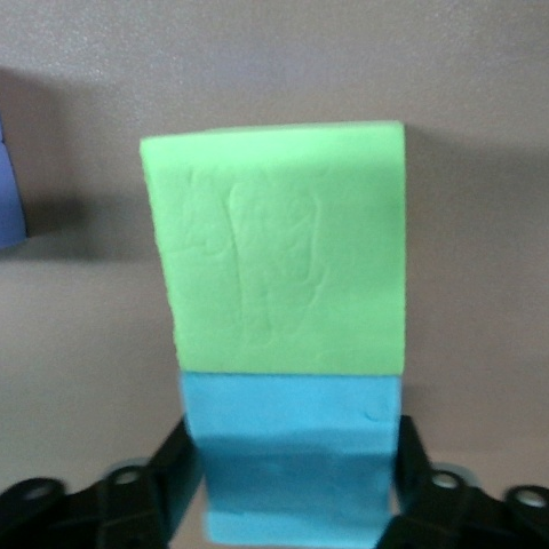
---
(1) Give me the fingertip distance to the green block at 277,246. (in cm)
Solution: 9.5 cm
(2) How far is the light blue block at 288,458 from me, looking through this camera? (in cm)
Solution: 12.2 cm
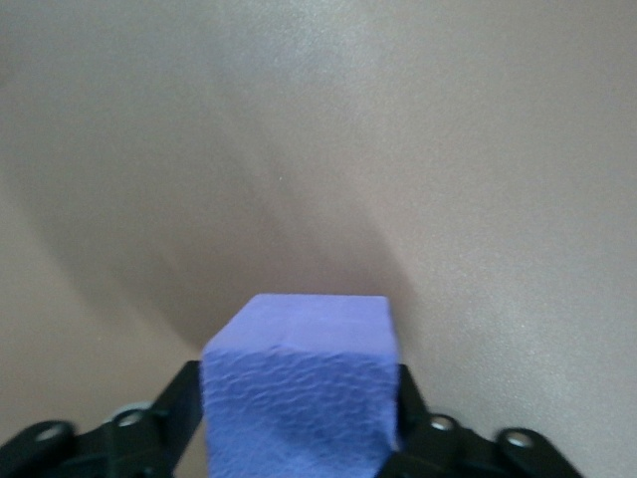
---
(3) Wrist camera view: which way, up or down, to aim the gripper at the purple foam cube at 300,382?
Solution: up
